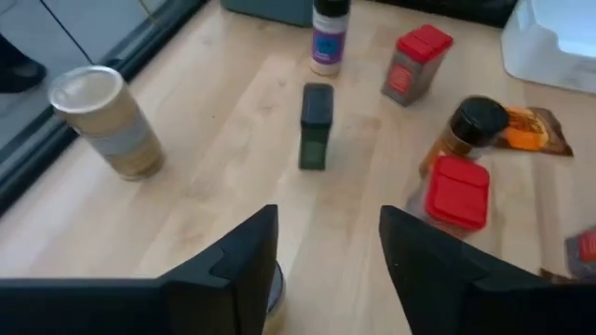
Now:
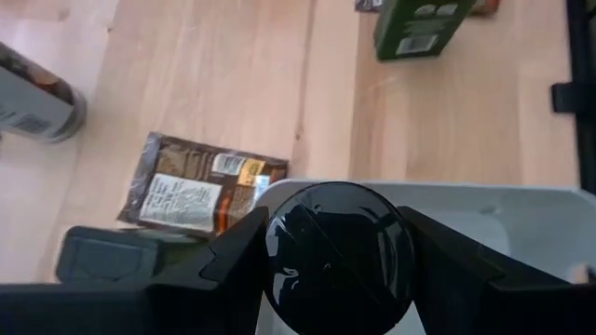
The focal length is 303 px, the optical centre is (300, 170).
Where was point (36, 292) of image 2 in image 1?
on the gripper
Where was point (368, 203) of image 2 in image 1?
moved
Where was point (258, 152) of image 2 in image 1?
out of view
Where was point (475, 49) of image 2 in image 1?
out of view
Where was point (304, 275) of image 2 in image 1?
moved
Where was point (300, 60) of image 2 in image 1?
out of view
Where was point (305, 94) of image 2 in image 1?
out of view
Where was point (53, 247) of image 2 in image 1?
out of view
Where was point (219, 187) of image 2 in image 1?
out of view
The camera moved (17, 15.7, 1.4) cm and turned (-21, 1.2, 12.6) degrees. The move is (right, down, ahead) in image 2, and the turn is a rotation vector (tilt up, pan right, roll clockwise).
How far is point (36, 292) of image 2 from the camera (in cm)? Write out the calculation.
Same point in image 1: it moves with the camera, so can't triangulate
Depth ≈ 3.5 cm
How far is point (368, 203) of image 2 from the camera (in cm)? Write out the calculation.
Same point in image 1: it moved, so can't triangulate
Depth ≈ 8.2 cm
